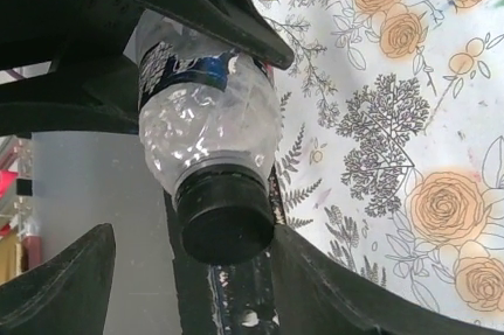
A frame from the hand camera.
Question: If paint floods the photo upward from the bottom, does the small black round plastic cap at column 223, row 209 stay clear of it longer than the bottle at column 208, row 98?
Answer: no

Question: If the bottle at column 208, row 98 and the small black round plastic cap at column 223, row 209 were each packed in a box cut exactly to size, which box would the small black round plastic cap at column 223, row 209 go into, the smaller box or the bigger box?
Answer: the smaller box

